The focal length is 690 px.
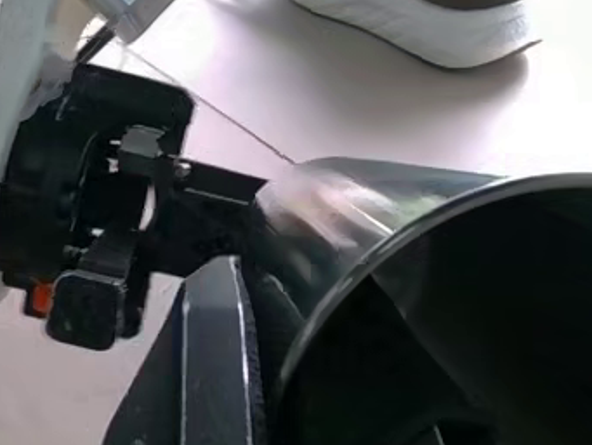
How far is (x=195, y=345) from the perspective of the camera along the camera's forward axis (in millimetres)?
66

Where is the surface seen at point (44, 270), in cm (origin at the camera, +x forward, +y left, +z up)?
(15.7, 6.0, -1.1)

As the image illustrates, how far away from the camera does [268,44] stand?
534 millimetres

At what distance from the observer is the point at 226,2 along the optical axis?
23.15 inches

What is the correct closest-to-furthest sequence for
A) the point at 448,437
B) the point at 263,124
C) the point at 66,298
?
the point at 448,437 < the point at 66,298 < the point at 263,124

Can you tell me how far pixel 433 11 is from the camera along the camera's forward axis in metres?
0.47

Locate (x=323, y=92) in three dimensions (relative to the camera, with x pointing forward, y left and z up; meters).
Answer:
(0.484, -0.018, 0.089)

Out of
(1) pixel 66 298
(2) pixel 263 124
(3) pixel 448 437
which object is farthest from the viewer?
(2) pixel 263 124

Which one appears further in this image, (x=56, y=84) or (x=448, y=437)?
(x=56, y=84)

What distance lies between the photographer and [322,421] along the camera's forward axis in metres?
0.06

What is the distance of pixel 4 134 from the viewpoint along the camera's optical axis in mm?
145

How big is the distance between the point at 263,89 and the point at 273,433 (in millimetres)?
434

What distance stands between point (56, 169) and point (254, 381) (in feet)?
0.34

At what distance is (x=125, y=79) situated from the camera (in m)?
0.16

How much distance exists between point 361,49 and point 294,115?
0.11 metres

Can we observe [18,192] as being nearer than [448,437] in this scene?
No

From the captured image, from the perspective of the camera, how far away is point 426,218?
68mm

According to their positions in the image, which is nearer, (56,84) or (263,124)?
(56,84)

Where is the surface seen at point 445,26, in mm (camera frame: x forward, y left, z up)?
(478, -98, 130)

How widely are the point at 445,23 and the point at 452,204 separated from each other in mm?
436

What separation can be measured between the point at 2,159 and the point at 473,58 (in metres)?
0.41

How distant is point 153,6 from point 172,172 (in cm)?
3.8

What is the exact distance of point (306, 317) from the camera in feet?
0.22
